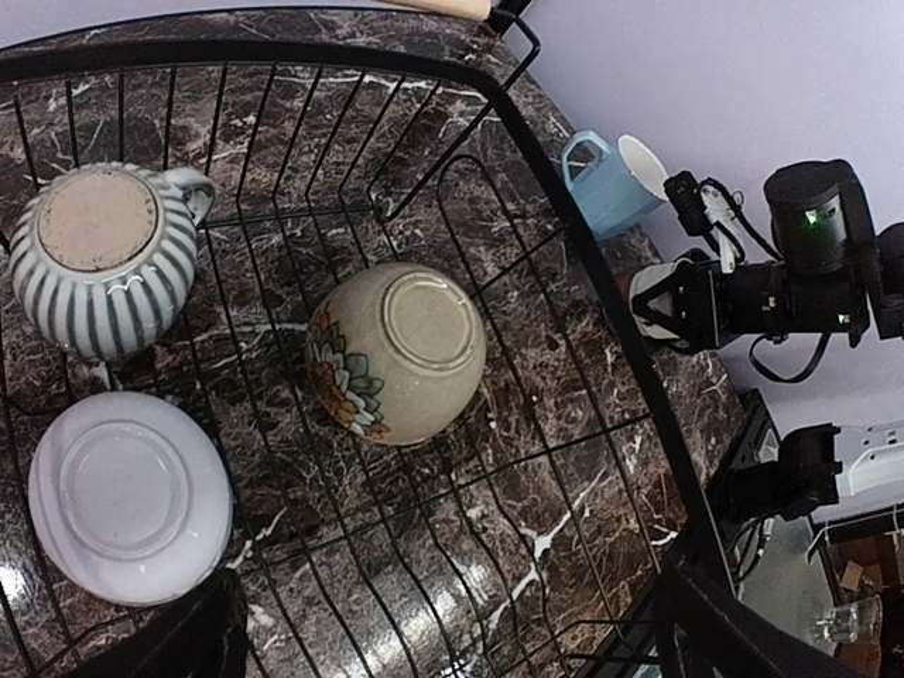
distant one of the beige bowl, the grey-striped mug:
the beige bowl
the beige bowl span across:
104 mm
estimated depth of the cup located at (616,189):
436 mm
